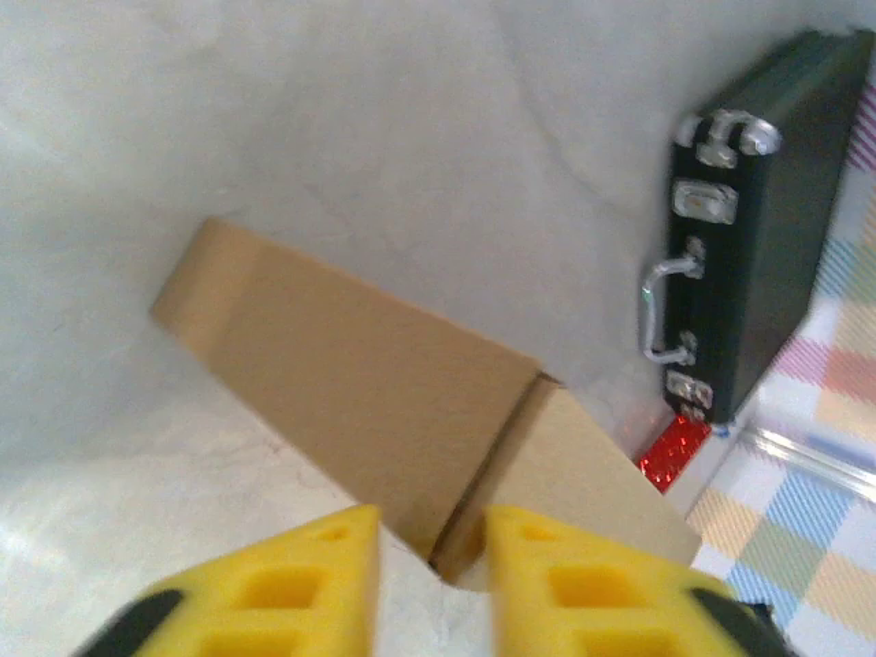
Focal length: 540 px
Check whether the end effector's approach axis comes within 5 cm of the box at (356, 370).

yep

How far should I advance the hand so its fingertips are level with the box at (356, 370)? Reply in plain English.

The gripper's remaining advance to be level with the box at (356, 370) is 3.5 cm.

how far from the case at (767, 205) are the gripper tips right now
Reply in plain English.

The gap from the gripper tips to the case at (767, 205) is around 37.6 cm.

